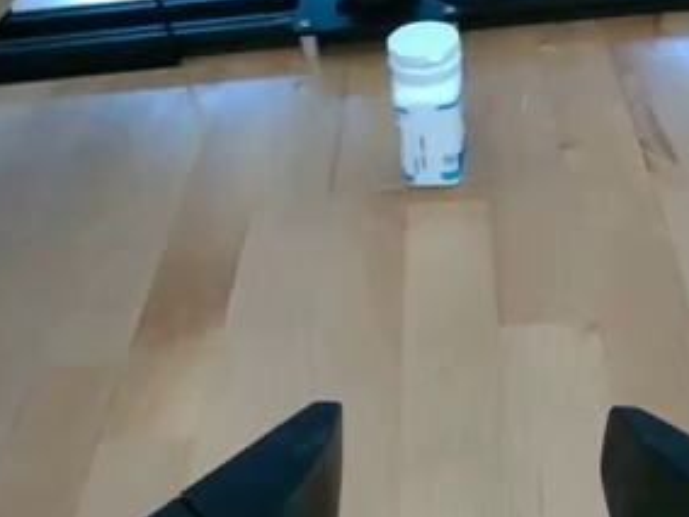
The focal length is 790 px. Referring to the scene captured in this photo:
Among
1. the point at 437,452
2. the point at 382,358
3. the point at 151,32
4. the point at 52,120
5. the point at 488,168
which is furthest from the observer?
the point at 151,32

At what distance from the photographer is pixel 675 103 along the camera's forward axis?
495 mm

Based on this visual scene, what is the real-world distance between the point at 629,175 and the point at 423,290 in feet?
0.479

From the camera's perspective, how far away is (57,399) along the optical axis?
39.4cm

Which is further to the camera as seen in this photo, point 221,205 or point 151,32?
point 151,32

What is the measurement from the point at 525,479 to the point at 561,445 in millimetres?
23

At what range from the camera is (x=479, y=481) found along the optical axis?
12.55 inches

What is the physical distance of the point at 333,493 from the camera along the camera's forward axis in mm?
89

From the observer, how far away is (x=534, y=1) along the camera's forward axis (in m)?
0.588

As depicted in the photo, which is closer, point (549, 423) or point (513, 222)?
point (549, 423)

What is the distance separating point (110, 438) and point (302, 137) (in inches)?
9.64

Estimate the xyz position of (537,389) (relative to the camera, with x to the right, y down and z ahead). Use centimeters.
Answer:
(8.8, 6.0, 34.9)

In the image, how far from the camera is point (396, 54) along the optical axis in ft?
1.394

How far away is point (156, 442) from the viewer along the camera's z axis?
0.364 meters

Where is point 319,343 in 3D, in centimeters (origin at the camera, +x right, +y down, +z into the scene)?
(-1.2, 4.3, 39.2)

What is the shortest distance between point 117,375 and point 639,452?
348mm

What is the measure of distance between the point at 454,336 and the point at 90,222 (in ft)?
0.812

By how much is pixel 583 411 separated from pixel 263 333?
6.43 inches

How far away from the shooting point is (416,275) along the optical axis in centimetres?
41.7

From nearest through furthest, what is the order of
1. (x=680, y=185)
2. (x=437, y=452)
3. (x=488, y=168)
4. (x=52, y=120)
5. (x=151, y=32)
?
(x=437, y=452), (x=680, y=185), (x=488, y=168), (x=52, y=120), (x=151, y=32)

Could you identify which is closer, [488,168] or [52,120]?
[488,168]

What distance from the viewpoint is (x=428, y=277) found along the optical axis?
41.4 centimetres

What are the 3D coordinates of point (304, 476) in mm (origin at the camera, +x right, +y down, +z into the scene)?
(-4, 22, 79)
